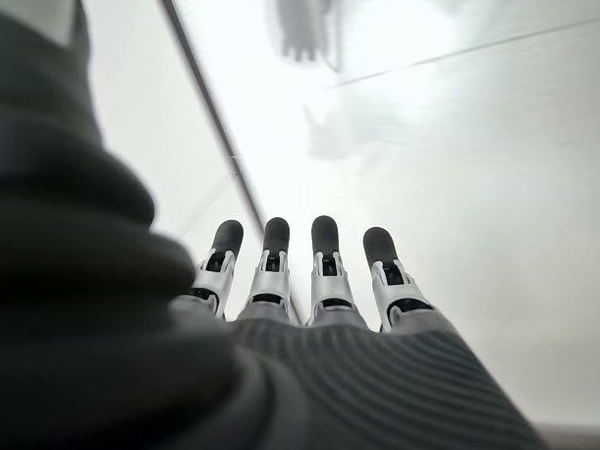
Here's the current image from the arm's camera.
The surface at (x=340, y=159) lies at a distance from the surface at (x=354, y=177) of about 5 centimetres.
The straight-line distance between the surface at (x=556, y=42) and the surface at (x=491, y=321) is 61 centimetres.
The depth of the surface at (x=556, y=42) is 44 centimetres.
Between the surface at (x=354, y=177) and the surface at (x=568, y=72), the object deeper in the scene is the surface at (x=354, y=177).
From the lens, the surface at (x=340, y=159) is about 63 centimetres away.
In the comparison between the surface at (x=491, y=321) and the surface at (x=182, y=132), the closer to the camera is the surface at (x=182, y=132).
